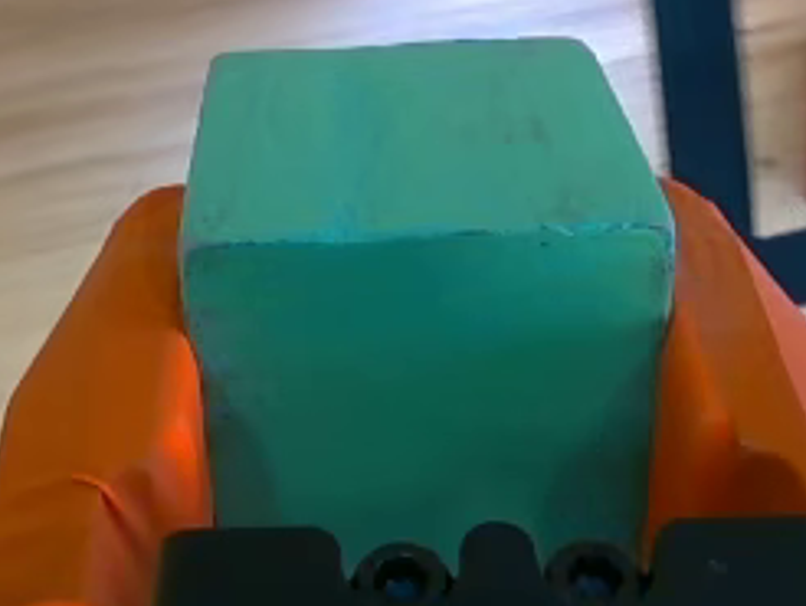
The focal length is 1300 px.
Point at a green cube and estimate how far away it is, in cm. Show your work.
Location: (424, 293)
Endpoints: (186, 313), (674, 296)
Size in the image = √((674 − 186)² + (313 − 296)²) = 488 px
True size ≈ 4.3 cm
Depth = focal length × true size ÷ size in the image = 1300 × 4.3 ÷ 488 = 11.5 cm
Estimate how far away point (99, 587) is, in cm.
9.1
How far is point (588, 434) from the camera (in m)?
0.119
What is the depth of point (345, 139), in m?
0.124
